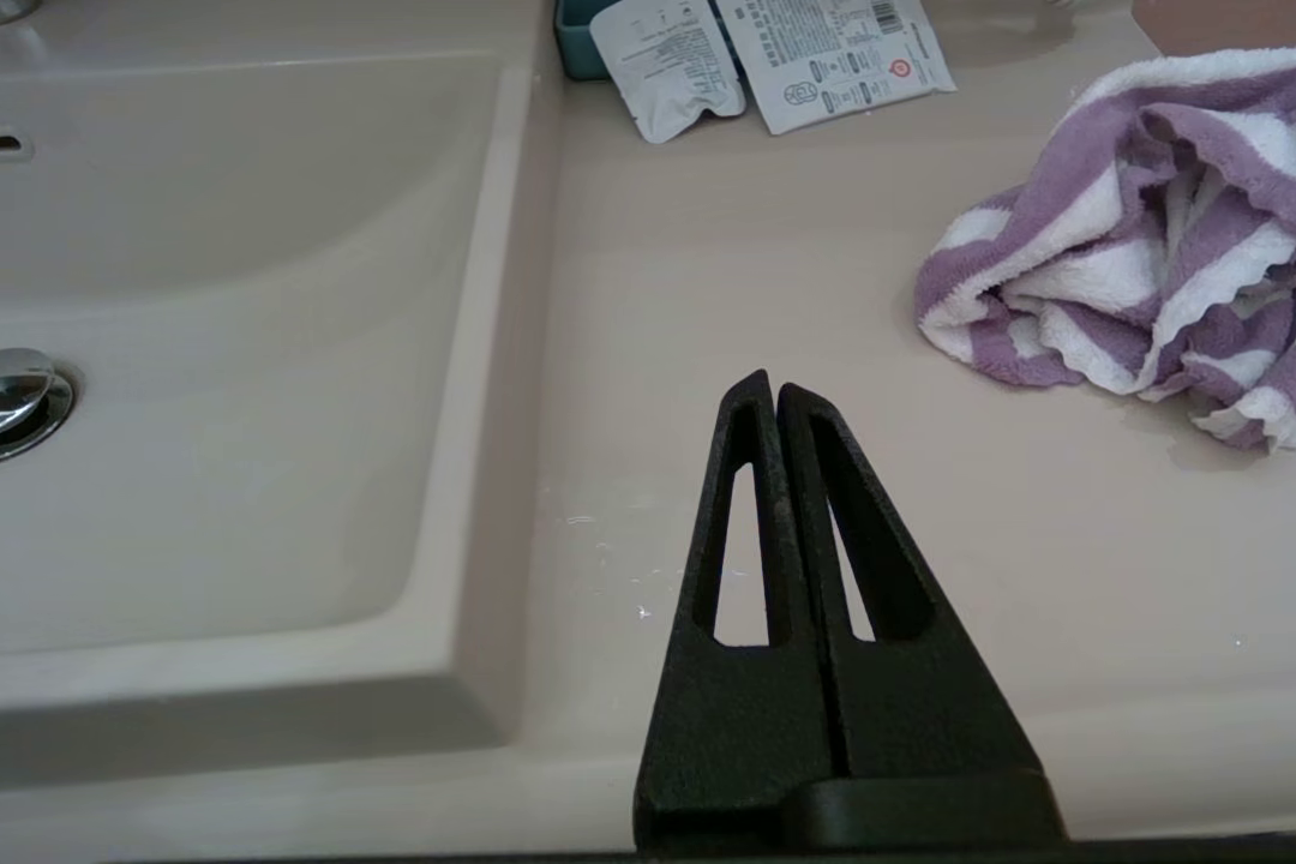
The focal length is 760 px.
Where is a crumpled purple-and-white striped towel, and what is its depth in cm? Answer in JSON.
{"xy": [1203, 240], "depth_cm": 27.8}
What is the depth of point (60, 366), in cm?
40.1
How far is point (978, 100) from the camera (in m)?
0.42
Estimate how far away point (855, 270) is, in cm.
34.3
